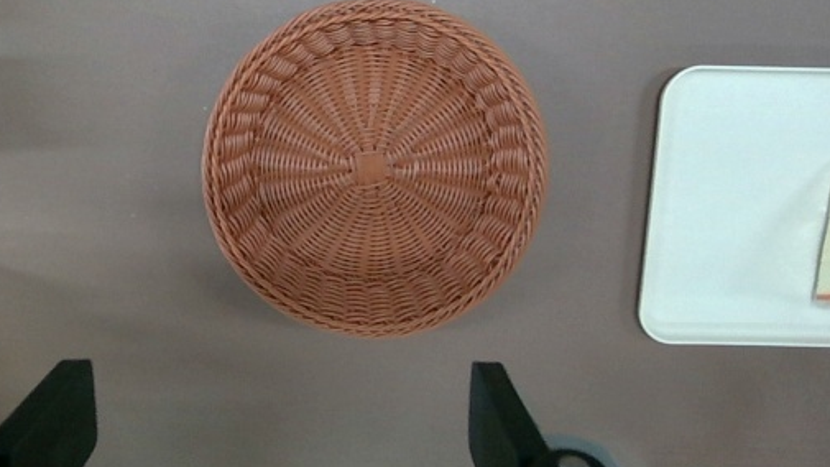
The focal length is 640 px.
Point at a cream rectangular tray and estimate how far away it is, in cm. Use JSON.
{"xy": [751, 140], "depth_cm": 58.1}
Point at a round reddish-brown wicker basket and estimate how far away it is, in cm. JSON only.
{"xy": [375, 150], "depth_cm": 57.5}
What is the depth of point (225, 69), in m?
0.583
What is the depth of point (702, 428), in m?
0.630
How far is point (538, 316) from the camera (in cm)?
61.5
